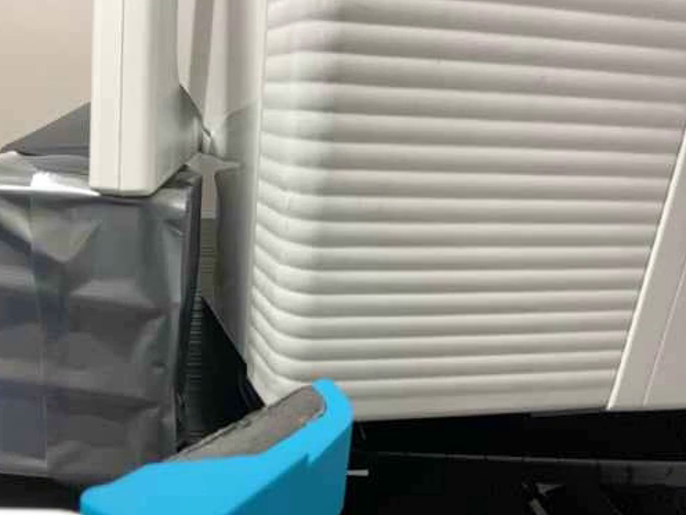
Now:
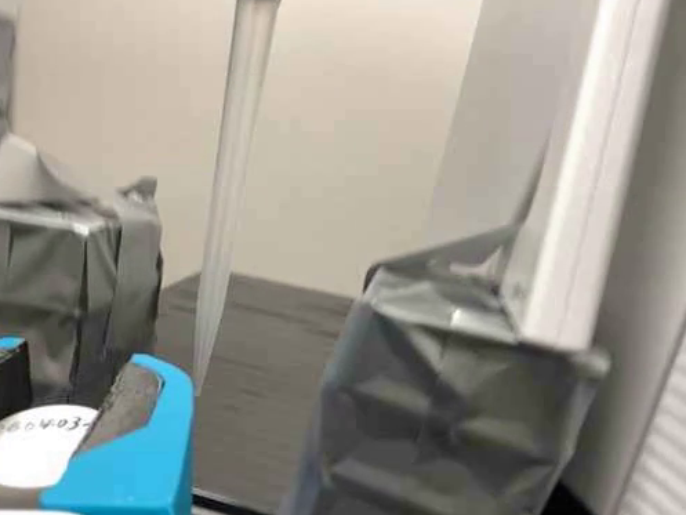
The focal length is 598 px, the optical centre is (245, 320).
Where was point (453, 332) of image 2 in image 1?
[31, 195]
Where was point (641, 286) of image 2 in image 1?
[240, 127]
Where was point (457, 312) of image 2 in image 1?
[37, 176]
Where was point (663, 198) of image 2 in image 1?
[241, 31]
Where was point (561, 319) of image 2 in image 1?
[117, 165]
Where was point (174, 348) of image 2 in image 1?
out of view
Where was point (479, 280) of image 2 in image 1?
hidden
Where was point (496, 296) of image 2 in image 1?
hidden
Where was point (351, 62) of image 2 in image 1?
out of view
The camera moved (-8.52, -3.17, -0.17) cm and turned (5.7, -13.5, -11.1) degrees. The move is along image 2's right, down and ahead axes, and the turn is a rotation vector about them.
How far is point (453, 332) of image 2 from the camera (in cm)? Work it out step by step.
Same point in image 1: (31, 195)
Lens distortion: small
Corrected for the turn = (31, 195) rotated by (-5.7, 13.5, 11.1) degrees = (202, 237)
Parallax in x = 202 - 453 = -251 px
Pixels from centre = 202 - 245 = -43 px
Depth = (focal length × move right - pixels from centre × move ahead) / parallax = (598 × (-8.52) - (-43) × (-0.17)) / (-251) = (-5094.96 - 7.31) / (-251) = -5102.27 / (-251) = 20.3 cm
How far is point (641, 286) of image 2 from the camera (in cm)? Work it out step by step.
Same point in image 1: (240, 127)
Lens distortion: too large to triangulate
Estimated depth ≈ 23.1 cm
